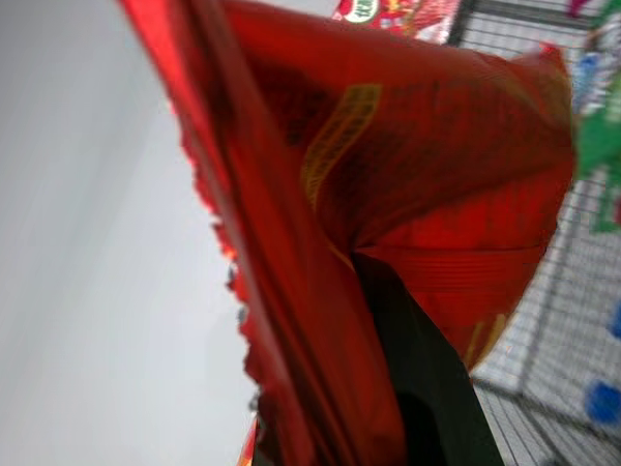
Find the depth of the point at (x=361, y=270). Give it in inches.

approx. 2.9 in

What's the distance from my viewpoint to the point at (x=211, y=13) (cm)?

approx. 4.8 cm

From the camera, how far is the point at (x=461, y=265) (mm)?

approx. 108 mm

